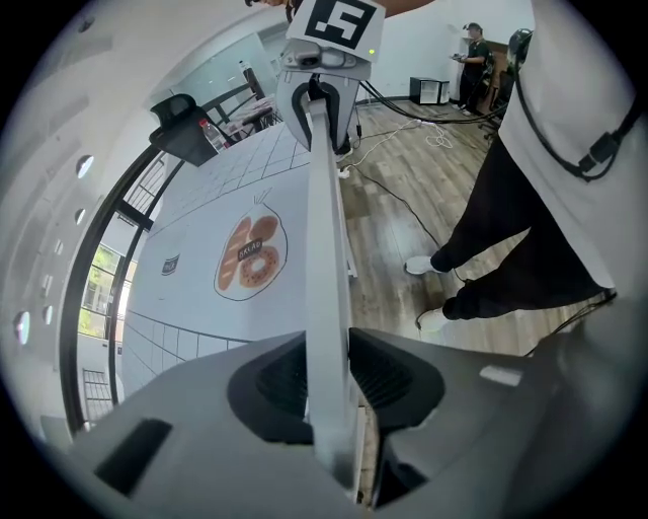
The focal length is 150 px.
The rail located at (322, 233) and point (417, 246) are 99.0 cm apart.
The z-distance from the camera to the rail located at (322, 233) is 11.2 cm.
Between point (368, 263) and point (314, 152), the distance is 86.1 cm.
